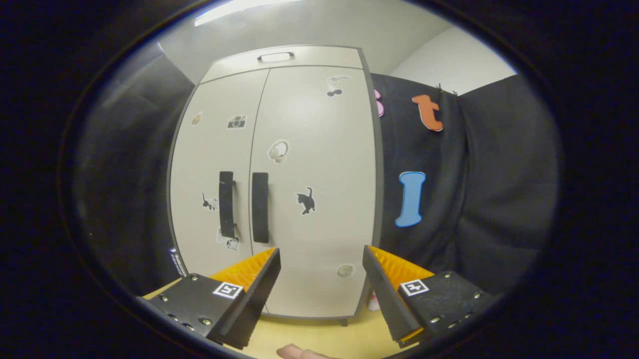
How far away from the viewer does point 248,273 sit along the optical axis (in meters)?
0.10

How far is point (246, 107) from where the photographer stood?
34.6 centimetres

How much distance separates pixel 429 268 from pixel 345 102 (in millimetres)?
1164

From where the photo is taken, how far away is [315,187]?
0.32 metres

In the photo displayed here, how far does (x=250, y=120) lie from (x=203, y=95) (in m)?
0.23

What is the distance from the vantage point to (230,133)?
34.1cm

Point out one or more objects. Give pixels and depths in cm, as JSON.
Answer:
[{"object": "stickers", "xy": [280, 151], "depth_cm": 32.7}]

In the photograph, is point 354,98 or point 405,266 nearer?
point 405,266

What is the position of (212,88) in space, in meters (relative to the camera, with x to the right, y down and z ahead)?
(-0.336, -0.336, 0.325)

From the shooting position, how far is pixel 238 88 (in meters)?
0.34

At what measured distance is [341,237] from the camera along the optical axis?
309mm

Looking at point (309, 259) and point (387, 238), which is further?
point (387, 238)

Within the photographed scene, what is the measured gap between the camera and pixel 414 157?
2.309ft

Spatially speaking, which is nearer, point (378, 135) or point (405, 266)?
point (405, 266)

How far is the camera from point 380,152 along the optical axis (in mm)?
309

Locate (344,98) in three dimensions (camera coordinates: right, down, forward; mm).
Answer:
(56, -226, 323)

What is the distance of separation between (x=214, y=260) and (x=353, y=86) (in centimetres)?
64.0

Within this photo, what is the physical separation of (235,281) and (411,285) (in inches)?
4.68
